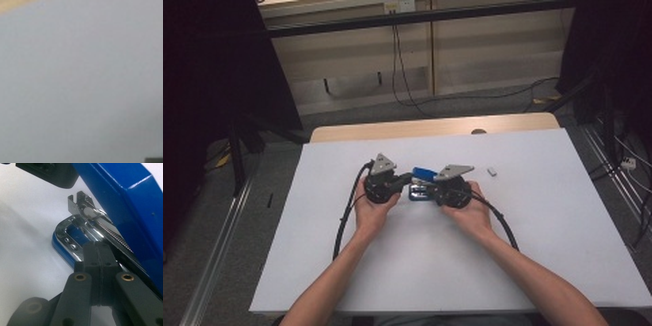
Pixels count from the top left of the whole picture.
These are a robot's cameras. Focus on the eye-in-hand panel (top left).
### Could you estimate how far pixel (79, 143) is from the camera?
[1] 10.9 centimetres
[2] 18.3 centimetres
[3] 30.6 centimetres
2

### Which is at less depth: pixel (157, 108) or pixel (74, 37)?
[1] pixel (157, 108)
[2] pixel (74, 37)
1

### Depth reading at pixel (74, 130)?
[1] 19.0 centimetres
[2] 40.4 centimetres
1

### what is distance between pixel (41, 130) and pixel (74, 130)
1.7 centimetres

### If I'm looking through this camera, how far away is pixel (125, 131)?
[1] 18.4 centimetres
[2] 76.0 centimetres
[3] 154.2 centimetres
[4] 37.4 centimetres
1

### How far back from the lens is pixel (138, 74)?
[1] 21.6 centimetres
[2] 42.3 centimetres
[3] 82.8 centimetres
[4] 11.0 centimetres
1

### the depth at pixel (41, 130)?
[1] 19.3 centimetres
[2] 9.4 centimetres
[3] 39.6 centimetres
1

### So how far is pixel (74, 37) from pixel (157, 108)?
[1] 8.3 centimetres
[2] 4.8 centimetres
1

